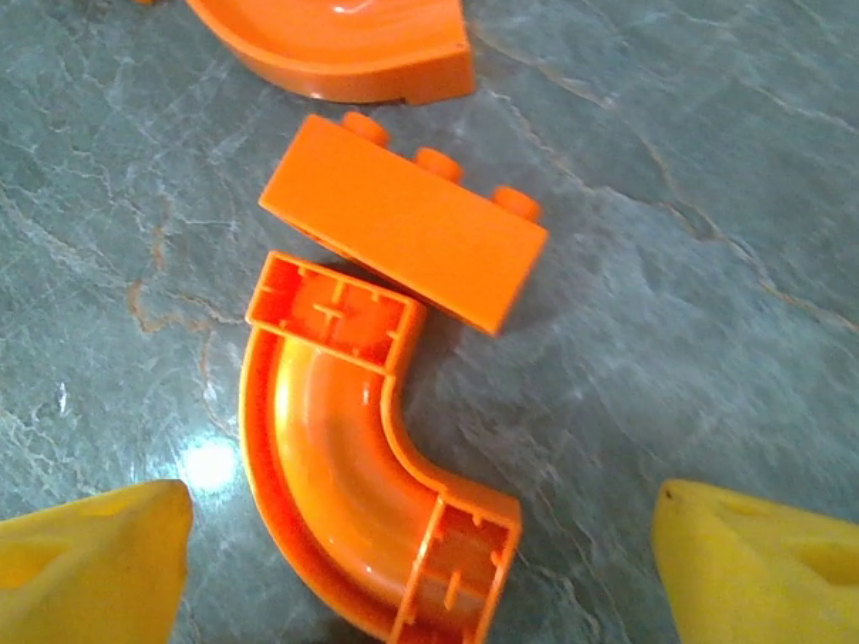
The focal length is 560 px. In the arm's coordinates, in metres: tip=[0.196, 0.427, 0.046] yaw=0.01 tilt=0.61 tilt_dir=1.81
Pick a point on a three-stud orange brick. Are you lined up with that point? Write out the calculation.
Three-stud orange brick: at (401, 239)
Spot straight below the gripper: (433, 492)
Offset right in the picture ≈ -0.003 m
Offset up in the picture ≈ 0.045 m
Picture right, in the arm's axes = (cos(yaw), sin(yaw)) = (cos(0.01), sin(0.01)) = (1.000, 0.010)
Picture up, in the arm's axes = (-sin(yaw), cos(yaw)) = (-0.010, 1.000)
Move = offset right * picture right + offset up * picture up = -0.003 * (1.000, 0.010) + 0.045 * (-0.010, 1.000) = (-0.003, 0.045) m
Target = tip + move = (0.196, 0.427) + (-0.003, 0.045) = (0.193, 0.472) m
Distance to move = sqrt((-0.003)^2 + 0.045^2) = 0.045 m
Lined up (within 0.02 m)? 0.045 >= 0.02, so no
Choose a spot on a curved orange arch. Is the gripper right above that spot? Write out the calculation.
Curved orange arch: at (330, 488)
Spot straight below the gripper: (433, 492)
Offset right in the picture ≈ -0.020 m
Offset up in the picture ≈ 0.000 m
Picture right, in the arm's axes = (cos(yaw), sin(yaw)) = (cos(0.01), sin(0.01)) = (1.000, 0.010)
Picture up, in the arm's axes = (-sin(yaw), cos(yaw)) = (-0.010, 1.000)
Move = offset right * picture right + offset up * picture up = -0.020 * (1.000, 0.010) + 0.000 * (-0.010, 1.000) = (-0.020, 0.000) m
Target = tip + move = (0.196, 0.427) + (-0.020, 0.000) = (0.176, 0.427) m
Distance to move = sqrt((-0.020)^2 + 0.000^2) = 0.02000 m
Lined up (within 0.02 m)? 0.02000 >= 0.02, so no
